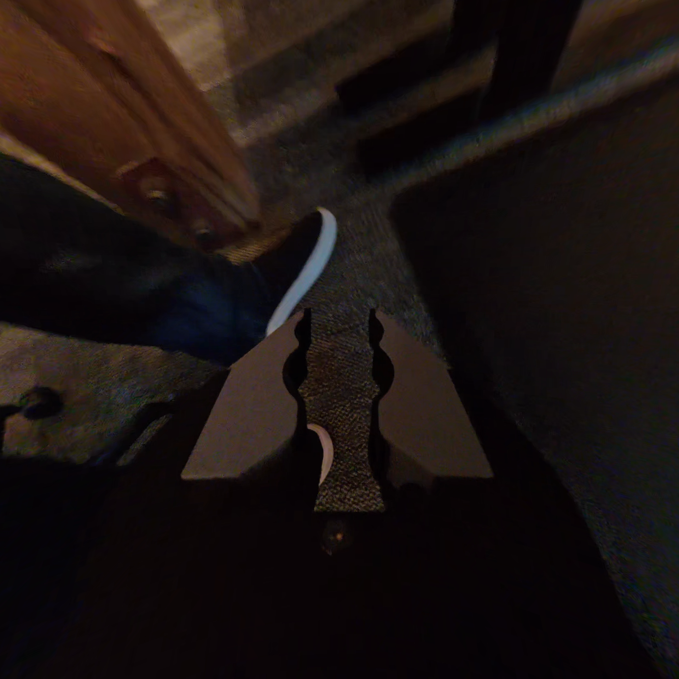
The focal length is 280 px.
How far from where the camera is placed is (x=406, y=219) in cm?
50.2

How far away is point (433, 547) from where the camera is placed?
1.89 inches

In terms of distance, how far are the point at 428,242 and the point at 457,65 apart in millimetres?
370

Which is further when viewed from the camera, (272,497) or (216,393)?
(216,393)

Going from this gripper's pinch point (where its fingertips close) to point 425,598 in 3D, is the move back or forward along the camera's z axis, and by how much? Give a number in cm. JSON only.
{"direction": "back", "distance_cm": 11.0}

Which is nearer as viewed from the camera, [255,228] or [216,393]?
[216,393]

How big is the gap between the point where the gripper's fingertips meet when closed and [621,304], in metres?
0.446

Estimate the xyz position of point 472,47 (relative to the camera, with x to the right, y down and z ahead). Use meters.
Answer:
(0.251, -0.551, 0.538)

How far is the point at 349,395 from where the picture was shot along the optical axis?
47.0cm

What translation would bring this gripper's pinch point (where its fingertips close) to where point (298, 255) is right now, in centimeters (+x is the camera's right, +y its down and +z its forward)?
(-6.4, -11.5, 28.7)

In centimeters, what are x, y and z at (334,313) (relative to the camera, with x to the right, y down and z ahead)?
(-0.9, -4.5, 50.5)

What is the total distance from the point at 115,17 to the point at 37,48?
9.0cm

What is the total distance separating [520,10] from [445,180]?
0.665 feet

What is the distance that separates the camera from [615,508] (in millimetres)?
336

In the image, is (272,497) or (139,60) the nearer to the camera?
(272,497)

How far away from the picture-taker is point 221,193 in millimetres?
493

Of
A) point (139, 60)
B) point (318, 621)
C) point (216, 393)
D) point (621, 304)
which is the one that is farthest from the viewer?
point (621, 304)

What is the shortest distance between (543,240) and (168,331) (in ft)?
1.741

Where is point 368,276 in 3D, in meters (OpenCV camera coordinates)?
(0.051, -0.111, 0.499)

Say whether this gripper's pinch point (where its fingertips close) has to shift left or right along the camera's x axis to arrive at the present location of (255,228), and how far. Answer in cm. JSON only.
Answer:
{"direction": "left", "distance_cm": 17.5}

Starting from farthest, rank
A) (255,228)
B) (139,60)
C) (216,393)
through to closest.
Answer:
(255,228) > (139,60) > (216,393)

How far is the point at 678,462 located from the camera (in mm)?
331

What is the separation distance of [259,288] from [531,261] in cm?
40.5

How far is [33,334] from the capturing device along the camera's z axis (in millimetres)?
689

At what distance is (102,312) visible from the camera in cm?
26.5

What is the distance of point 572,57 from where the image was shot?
0.483m

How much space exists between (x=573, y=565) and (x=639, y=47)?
2.580 feet
